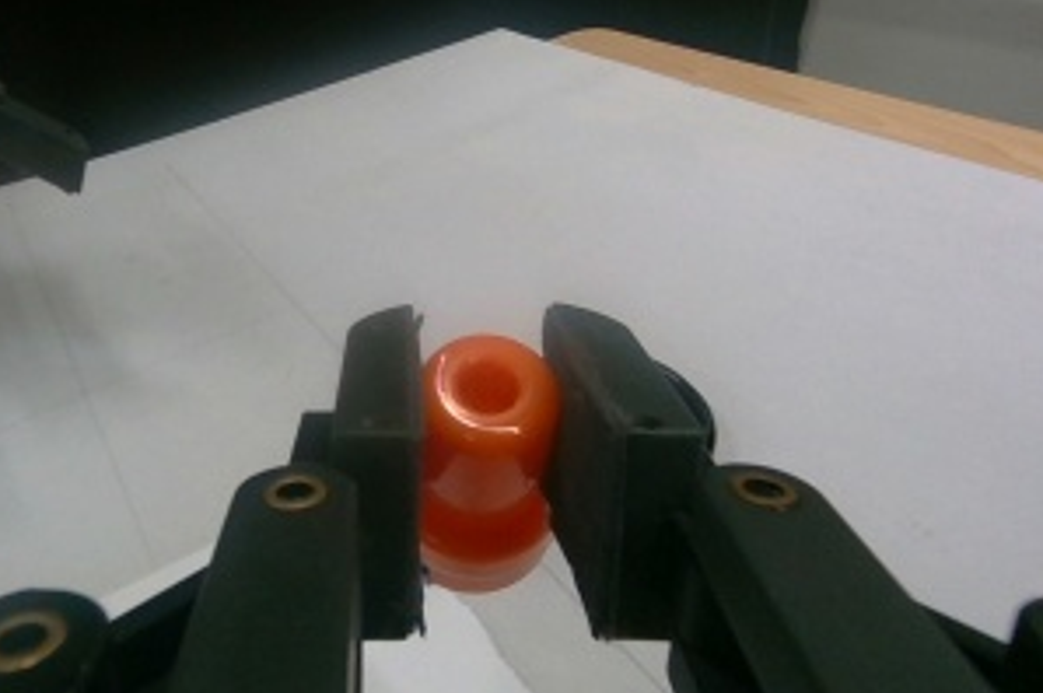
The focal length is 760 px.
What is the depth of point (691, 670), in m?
0.071
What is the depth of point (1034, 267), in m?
0.286
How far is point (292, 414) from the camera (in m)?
0.275
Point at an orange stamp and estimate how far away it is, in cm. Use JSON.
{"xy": [481, 449], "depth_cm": 9.0}
